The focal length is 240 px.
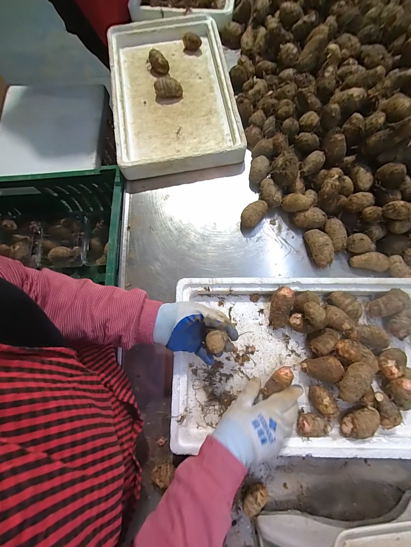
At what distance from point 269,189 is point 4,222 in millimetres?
771

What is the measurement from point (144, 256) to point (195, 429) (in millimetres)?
358

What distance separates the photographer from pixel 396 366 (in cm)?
39.9

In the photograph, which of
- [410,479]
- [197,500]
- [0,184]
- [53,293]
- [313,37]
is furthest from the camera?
[0,184]

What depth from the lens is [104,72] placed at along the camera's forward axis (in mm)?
1981

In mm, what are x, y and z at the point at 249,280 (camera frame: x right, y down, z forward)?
(85, 16, 459)

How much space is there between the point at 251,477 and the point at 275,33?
3.235 ft

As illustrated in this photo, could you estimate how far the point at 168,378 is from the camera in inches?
18.18

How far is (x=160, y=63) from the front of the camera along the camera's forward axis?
0.670m

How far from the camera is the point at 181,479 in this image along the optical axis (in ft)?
0.962

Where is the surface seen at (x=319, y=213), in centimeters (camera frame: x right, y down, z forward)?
(23.9, -12.4, 49.9)

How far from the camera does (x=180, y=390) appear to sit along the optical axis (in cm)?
41.4

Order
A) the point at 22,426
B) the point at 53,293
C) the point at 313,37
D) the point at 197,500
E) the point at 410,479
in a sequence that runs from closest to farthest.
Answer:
the point at 22,426 → the point at 197,500 → the point at 53,293 → the point at 410,479 → the point at 313,37

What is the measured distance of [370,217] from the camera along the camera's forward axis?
46.4 cm

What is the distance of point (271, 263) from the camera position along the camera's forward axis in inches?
20.36

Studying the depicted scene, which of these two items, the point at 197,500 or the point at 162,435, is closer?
the point at 197,500

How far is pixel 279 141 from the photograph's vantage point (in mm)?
543

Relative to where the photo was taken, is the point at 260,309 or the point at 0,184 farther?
the point at 0,184

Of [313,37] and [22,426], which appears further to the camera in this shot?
[313,37]

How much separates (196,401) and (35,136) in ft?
4.063

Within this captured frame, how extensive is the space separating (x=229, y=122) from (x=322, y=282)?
451 millimetres

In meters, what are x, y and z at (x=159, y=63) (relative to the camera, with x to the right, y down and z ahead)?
(-0.124, -0.567, 0.670)

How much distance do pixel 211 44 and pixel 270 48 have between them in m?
0.164
